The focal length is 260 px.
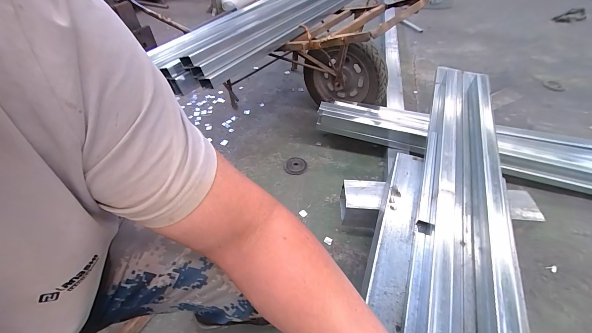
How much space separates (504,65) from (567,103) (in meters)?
0.391

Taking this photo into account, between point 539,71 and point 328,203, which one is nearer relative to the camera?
point 328,203

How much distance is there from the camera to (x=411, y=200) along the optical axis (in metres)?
0.547

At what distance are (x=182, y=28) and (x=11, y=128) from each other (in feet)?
3.807

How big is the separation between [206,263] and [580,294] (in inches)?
37.04

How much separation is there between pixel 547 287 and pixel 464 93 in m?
0.569

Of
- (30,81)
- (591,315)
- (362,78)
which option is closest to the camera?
(30,81)

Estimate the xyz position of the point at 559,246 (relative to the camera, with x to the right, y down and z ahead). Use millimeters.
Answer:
(774, 235, 756)

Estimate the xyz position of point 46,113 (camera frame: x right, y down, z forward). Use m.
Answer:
(-0.130, -0.027, 0.134)

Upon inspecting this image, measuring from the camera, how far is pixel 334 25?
1.079 metres

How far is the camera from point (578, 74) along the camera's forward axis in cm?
137.7

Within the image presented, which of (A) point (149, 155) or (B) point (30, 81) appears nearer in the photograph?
(B) point (30, 81)

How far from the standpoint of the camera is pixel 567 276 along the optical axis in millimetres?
701

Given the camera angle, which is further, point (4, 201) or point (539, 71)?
point (539, 71)

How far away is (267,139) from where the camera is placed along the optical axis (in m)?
1.139

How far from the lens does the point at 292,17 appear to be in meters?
0.911

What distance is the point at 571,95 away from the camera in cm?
124.8

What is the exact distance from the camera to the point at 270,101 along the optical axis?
130.7 centimetres

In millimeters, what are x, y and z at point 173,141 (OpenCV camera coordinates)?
(-93, -19, 196)

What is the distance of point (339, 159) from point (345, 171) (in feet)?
0.199

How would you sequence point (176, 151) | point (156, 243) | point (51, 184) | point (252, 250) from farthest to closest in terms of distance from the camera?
point (156, 243)
point (252, 250)
point (176, 151)
point (51, 184)

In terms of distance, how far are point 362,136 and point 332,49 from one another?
35.9 centimetres

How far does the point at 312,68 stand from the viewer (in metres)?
1.064
